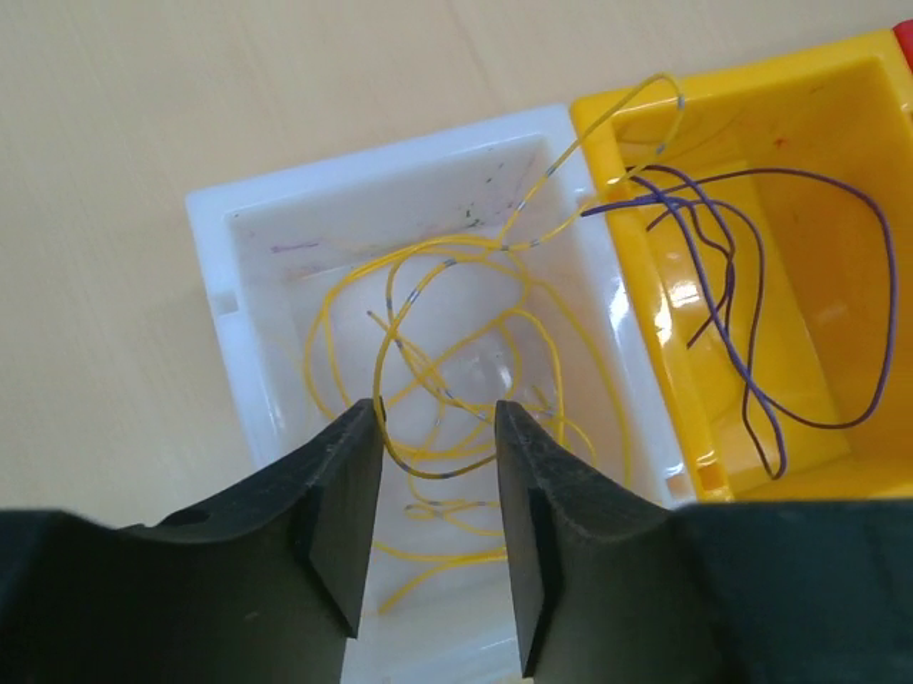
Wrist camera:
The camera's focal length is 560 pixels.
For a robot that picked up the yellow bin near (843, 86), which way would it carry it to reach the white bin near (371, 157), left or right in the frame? Left
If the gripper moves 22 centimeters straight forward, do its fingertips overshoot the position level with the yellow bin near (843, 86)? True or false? True
